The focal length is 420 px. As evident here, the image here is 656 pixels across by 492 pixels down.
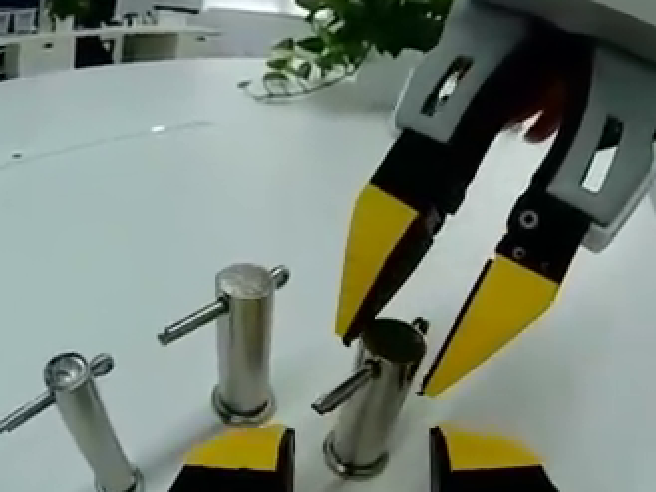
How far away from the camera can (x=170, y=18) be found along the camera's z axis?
329.1 centimetres

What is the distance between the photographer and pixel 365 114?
71.0cm

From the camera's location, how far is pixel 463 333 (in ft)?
0.365

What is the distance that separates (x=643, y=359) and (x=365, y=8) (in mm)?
699

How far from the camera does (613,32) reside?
96 mm

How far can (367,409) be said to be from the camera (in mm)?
123

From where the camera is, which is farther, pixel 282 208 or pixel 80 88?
pixel 80 88

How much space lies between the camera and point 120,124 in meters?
0.467

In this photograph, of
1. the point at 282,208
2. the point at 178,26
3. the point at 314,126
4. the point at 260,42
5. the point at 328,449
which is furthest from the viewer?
the point at 260,42

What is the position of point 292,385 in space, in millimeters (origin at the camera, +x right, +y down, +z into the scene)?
(-16, 62, 180)

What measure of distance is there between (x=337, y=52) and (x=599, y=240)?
2.269 feet

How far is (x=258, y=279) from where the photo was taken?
0.135 m

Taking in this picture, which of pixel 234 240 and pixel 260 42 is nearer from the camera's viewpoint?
pixel 234 240

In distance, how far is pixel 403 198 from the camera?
0.414 feet

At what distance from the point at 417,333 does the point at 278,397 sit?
0.080 metres

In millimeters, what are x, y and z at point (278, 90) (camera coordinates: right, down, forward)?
(-96, -292, 755)
